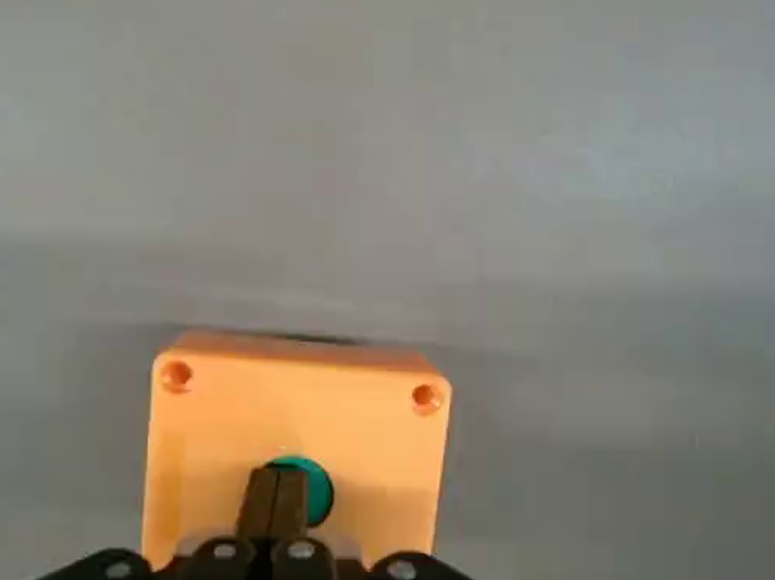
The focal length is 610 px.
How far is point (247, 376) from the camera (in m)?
0.168
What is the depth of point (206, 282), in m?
0.233
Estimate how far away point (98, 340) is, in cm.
23.5
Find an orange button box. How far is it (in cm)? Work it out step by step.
Pixel: (297, 414)
Endpoints: (146, 447), (444, 466)
Size in pixels = sqrt((444 - 146)**2 + (466 - 447)**2) = 299 px
Real size ~ 8.4 cm
Distance from the camera = focal length * real size / size in pixels = 610 * 8.4 / 299 = 17.1 cm
